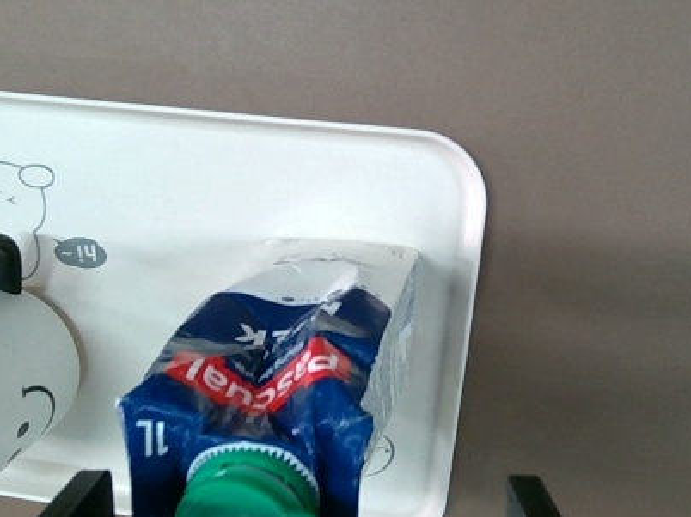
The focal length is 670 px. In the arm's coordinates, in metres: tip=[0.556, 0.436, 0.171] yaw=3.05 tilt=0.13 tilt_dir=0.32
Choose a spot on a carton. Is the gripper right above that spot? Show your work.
Carton: pixel (279, 370)
Spot straight below the gripper: (316, 491)
Error right in the image ≈ -0.014 m
Error up in the image ≈ 0.023 m
Image right, in the arm's axes = (cos(yaw), sin(yaw)) = (cos(3.05), sin(3.05)) = (-0.996, 0.091)
Image up, in the arm's axes = (-sin(yaw), cos(yaw)) = (-0.091, -0.996)
Move = error right × image right + error up × image up = -0.014 × (-0.996, 0.091) + 0.023 × (-0.091, -0.996) = (0.012, -0.024) m
Target = tip + move = (0.556, 0.436) + (0.012, -0.024) = (0.568, 0.412) m
Length of the move = √(0.012² + (-0.024)²) = 0.027 m
Lined up (within 0.02 m)? 0.027 ≥ 0.02, so no
